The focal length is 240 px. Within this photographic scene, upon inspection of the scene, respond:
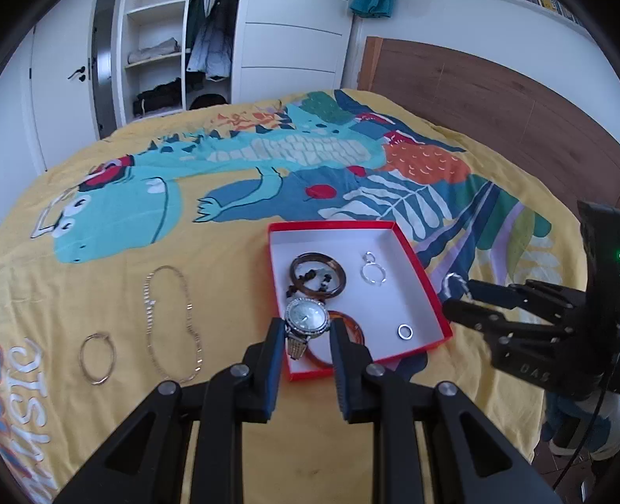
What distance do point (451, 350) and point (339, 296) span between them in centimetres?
17.3

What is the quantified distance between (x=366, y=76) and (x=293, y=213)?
1.249 m

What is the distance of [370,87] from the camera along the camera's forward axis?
113.4cm

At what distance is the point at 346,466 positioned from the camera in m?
0.163

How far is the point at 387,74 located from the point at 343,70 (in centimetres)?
45.7

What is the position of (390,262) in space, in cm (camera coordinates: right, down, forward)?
(12.5, 1.6, 35.9)

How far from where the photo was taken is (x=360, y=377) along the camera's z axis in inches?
2.98

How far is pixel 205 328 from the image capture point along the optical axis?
0.252 meters

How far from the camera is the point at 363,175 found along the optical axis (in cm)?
54.3

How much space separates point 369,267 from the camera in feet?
1.142

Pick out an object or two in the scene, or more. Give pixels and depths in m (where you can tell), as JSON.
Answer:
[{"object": "silver chain necklace", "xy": [170, 323]}, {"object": "red box", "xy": [427, 289], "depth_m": 0.302}, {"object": "thin hoop", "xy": [96, 358]}, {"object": "open wardrobe", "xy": [170, 60]}, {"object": "yellow dinosaur bedspread", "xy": [115, 233], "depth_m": 0.327}, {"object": "wooden headboard", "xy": [488, 99]}]

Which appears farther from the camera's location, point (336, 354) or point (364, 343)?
point (364, 343)

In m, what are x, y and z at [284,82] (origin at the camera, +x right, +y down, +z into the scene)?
(-0.153, -1.042, 1.213)

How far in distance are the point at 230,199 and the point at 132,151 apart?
48.1 centimetres

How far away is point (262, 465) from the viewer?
15.7cm

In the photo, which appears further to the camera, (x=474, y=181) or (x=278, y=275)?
(x=474, y=181)

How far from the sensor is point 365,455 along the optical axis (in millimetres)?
171

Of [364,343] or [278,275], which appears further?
[278,275]
